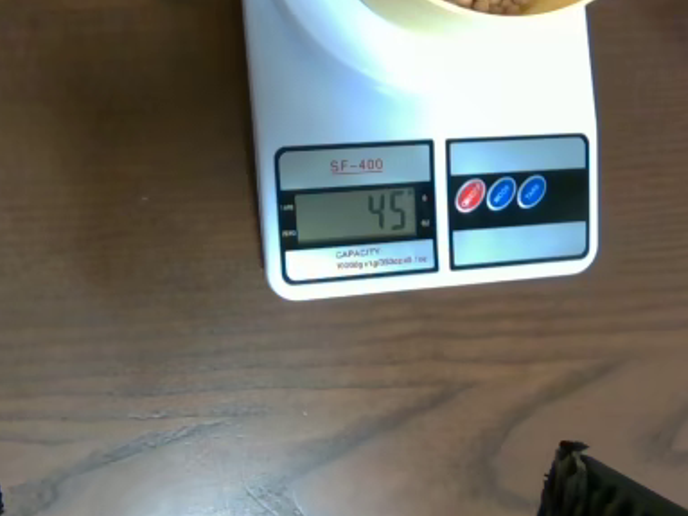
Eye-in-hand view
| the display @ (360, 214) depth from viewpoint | 0.24 meters |
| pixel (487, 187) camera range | 0.26 meters |
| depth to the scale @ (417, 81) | 0.25 meters |
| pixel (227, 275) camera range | 0.25 meters |
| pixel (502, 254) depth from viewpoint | 0.26 meters |
